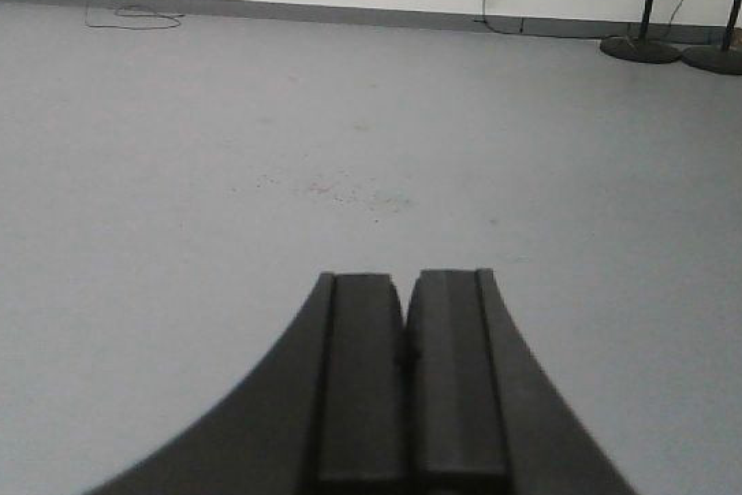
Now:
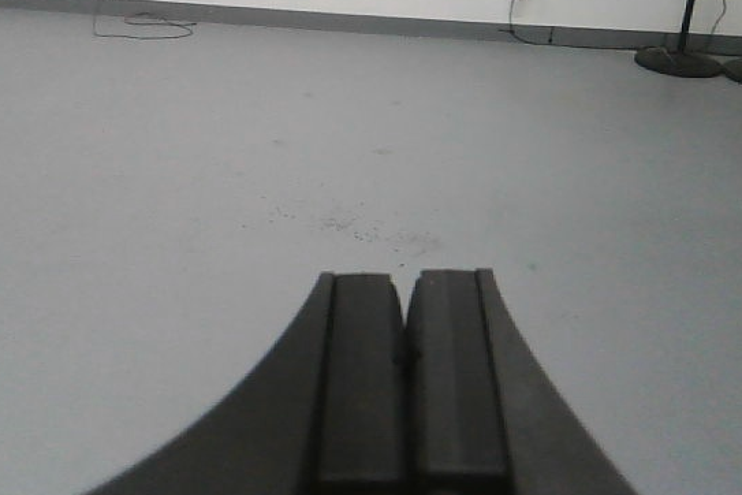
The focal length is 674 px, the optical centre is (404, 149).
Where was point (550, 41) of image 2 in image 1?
[520, 31]
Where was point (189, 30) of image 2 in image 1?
[177, 21]
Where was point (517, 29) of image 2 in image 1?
[490, 19]
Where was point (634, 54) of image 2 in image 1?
[599, 42]
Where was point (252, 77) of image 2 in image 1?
[239, 63]
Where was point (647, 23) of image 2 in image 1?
[611, 14]
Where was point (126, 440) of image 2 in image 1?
[135, 358]
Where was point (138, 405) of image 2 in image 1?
[144, 331]
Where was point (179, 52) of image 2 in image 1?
[169, 41]
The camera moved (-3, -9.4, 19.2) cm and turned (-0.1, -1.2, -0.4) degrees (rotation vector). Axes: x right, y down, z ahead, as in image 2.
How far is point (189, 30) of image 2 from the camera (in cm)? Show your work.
In image 1: (177, 21)
Lens distortion: small
With the camera's turn undone = (177, 21) rotated by (0.1, 1.2, 0.4) degrees = (193, 19)
Parallax in y = 19 - 30 = -11 px
Pixels from centre = 19 - 149 = -130 px
Depth = (focal length * move down - pixels from centre * move ahead) / parallax = (674 * (-9.4) - (-130) * 19.2) / (-11) = (-6335.6 - (-2496)) / (-11) = -3839.6 / (-11) = 349.1 cm
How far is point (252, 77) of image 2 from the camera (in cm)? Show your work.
In image 1: (239, 63)
Lens distortion: small
With the camera's turn undone = (239, 63) rotated by (0.1, 1.2, 0.4) degrees = (254, 61)
Parallax in y = 61 - 77 = -16 px
Pixels from centre = 61 - 149 = -88 px
Depth = (focal length * move down - pixels from centre * move ahead) / parallax = (674 * (-9.4) - (-88) * 19.2) / (-16) = (-6335.6 - (-1689.6)) / (-16) = -4646 / (-16) = 290.4 cm
